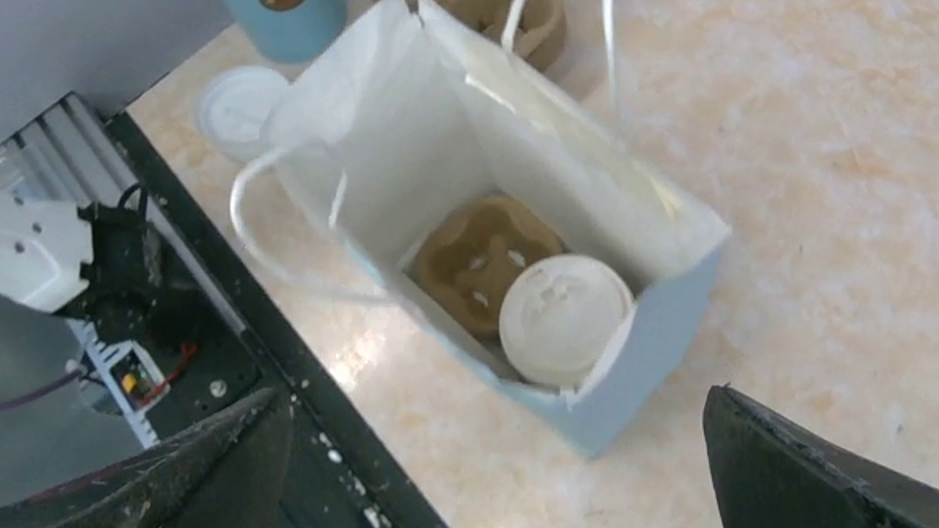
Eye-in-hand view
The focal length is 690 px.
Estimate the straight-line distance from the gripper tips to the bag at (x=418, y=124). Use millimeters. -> around 326 millimeters
